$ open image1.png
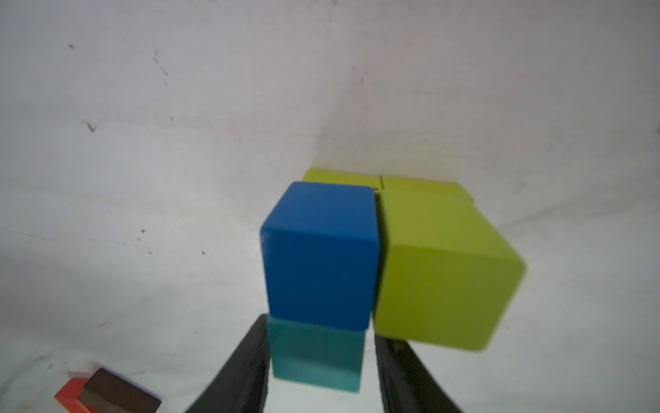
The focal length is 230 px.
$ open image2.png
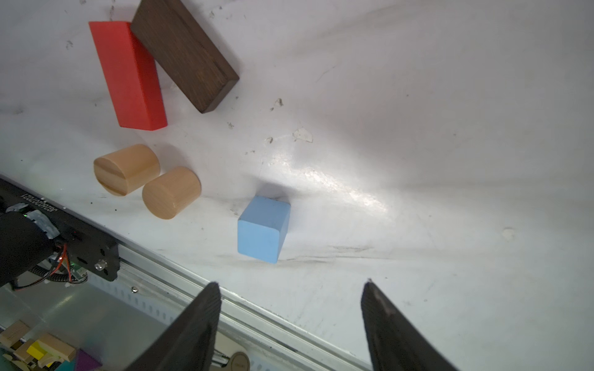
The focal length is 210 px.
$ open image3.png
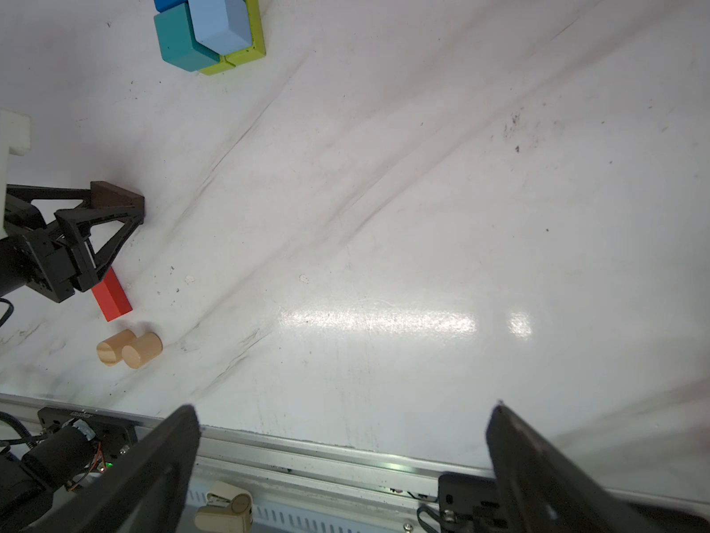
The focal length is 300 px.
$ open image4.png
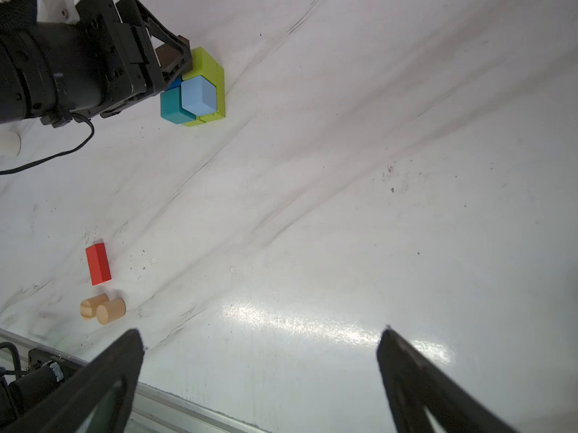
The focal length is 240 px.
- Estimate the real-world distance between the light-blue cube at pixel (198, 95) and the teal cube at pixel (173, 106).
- 0.037m
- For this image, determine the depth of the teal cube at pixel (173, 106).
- About 0.269m.
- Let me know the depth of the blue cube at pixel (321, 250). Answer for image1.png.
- Its depth is about 0.058m.
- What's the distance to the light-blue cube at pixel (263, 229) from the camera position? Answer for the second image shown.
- I'd say 0.136m.
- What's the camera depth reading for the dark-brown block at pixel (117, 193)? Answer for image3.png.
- Close to 0.299m.
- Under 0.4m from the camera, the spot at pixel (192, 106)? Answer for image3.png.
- Yes.
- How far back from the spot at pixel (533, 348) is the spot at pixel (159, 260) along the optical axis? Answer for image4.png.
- Something like 0.120m.
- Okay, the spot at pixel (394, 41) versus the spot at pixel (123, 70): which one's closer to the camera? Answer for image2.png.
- Should be the spot at pixel (394, 41).
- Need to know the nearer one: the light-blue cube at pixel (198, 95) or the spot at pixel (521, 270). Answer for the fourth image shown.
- The spot at pixel (521, 270) is nearer the lens.
